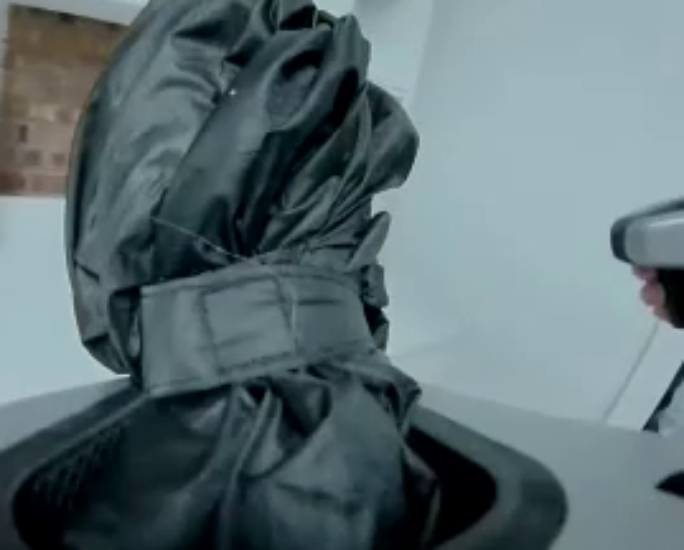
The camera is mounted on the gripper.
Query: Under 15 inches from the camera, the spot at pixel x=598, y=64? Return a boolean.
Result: false
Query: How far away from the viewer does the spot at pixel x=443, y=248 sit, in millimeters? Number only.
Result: 1356
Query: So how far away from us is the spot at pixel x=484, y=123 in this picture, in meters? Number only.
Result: 1.192
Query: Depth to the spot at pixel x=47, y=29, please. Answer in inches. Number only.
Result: 22.3
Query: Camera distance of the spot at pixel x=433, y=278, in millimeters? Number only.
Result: 1393
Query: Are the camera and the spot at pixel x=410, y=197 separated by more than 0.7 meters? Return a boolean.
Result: true
